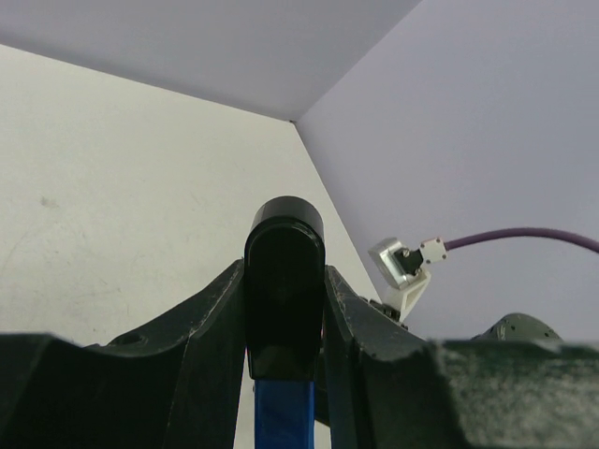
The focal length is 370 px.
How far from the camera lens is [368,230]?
0.90 m

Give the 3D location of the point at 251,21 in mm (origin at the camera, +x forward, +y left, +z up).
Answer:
(653, 83, 370)

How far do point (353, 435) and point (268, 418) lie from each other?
0.295 feet

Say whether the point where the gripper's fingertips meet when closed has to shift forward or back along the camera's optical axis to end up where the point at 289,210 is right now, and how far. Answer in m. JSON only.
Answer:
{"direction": "back", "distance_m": 0.023}

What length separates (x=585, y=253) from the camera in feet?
2.11

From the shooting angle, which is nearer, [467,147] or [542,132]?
[542,132]

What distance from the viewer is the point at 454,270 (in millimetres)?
782

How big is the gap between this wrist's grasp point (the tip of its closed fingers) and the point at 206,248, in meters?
0.45

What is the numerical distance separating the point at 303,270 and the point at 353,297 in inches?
1.00

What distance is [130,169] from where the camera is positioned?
549 millimetres

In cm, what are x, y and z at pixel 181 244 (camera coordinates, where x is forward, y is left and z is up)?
(54.5, 17.3, -2.4)

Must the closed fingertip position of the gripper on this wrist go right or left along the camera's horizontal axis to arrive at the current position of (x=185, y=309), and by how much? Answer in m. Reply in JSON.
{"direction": "left", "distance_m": 0.023}

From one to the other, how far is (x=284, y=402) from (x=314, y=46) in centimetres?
78.1

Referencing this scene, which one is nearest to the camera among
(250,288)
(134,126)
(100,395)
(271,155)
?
(100,395)

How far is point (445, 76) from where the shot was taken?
2.538 feet

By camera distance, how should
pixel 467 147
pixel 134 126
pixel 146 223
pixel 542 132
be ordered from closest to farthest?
pixel 146 223 → pixel 134 126 → pixel 542 132 → pixel 467 147

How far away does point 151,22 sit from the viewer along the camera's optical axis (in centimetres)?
57.4

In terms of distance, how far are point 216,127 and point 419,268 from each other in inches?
22.25

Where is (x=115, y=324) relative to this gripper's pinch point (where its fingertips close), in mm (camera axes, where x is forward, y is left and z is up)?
(277, 207, -94)

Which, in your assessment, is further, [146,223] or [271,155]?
[271,155]

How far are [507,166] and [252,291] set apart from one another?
2.418ft

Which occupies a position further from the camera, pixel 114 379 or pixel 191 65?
pixel 191 65

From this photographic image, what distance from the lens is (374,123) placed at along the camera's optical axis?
2.875 ft

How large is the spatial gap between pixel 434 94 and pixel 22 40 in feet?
2.42

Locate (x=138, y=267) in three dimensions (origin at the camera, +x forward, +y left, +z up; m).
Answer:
(0.481, 0.209, -0.050)

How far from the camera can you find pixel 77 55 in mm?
572

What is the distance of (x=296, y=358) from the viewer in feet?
0.44
